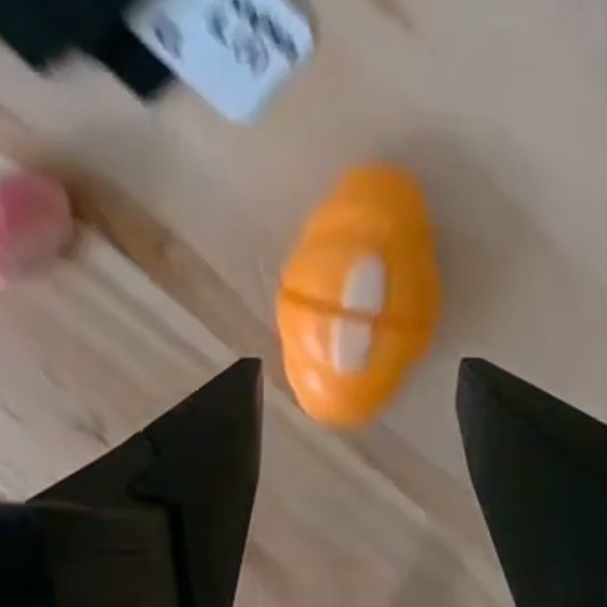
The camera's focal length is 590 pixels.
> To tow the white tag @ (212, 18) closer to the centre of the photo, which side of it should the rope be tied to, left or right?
right
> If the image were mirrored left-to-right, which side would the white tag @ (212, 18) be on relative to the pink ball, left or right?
left
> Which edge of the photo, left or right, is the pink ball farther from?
right
